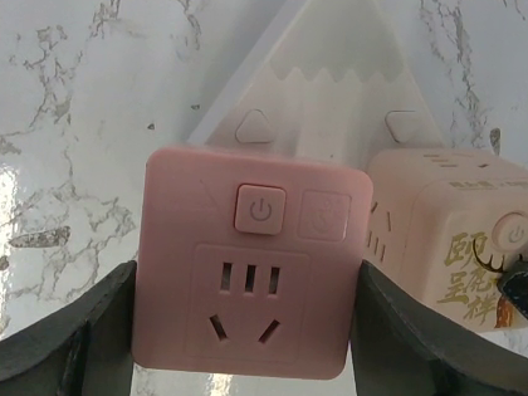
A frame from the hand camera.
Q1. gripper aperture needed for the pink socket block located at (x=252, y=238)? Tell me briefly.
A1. Just about 57 mm.

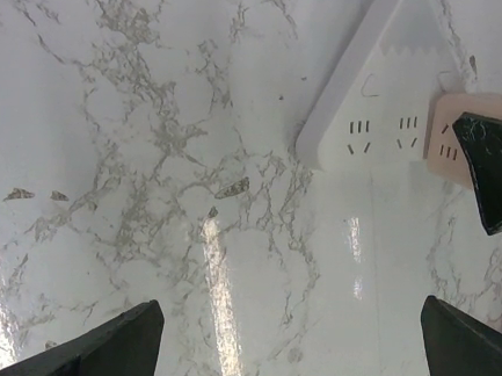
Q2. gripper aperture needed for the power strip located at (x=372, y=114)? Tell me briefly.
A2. Just about 76 mm.

